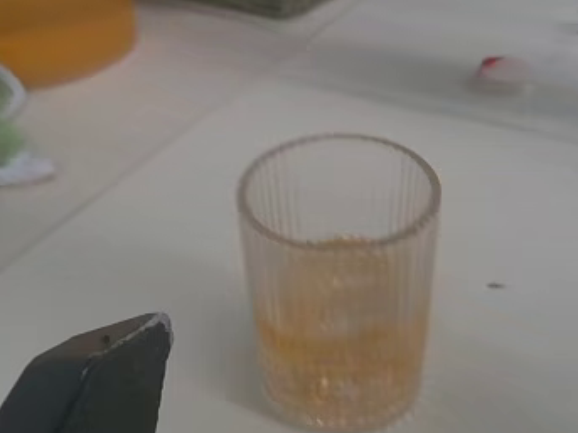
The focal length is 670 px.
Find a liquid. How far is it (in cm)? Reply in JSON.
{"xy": [342, 332], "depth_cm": 22.8}
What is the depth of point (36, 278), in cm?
32.7
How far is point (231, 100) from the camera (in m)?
0.47
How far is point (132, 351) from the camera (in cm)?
8.7
